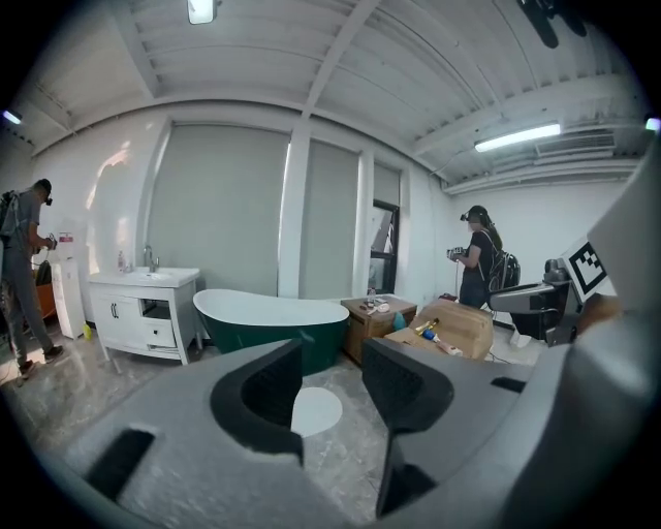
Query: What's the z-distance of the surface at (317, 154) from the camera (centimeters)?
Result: About 177.1 cm
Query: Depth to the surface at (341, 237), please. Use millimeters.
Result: About 2011 mm
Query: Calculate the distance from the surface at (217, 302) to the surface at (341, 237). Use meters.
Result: About 1.562 m
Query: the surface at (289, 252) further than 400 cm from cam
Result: Nope
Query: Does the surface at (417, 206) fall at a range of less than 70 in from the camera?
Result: Nope
